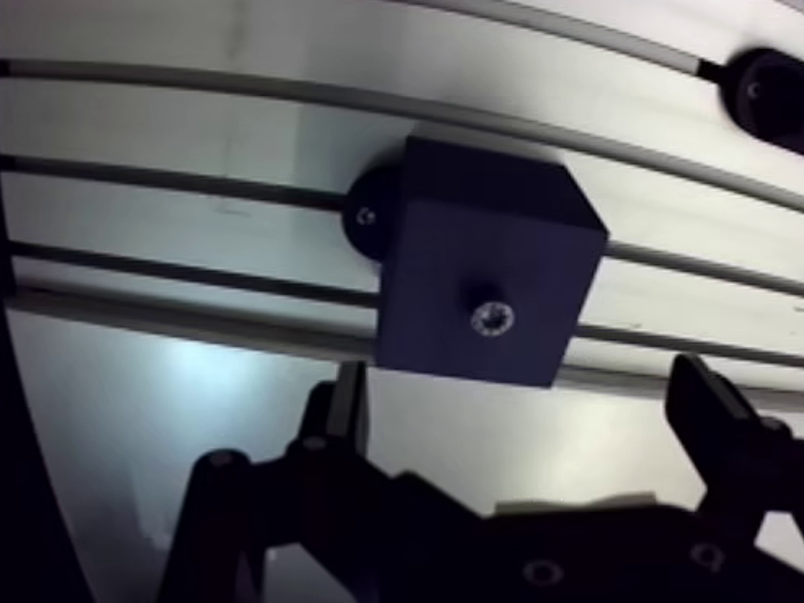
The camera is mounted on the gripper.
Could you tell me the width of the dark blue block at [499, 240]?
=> Roughly 7.5 centimeters
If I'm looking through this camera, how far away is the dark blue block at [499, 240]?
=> Roughly 21.8 centimeters
